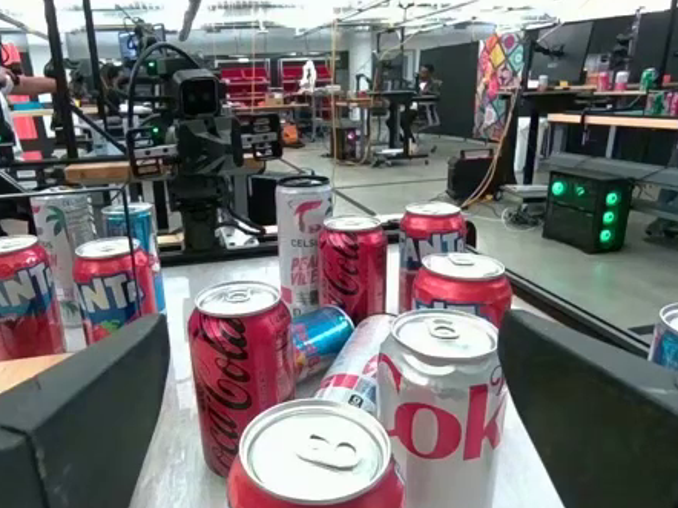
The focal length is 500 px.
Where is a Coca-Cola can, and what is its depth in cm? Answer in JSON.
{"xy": [353, 238], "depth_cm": 42.7}
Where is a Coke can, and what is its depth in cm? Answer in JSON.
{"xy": [316, 484], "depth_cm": 16.3}
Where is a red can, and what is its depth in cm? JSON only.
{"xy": [9, 266], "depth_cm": 43.2}
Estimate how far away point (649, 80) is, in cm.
299.1
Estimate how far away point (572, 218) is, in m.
3.354
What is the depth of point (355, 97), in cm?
506.4
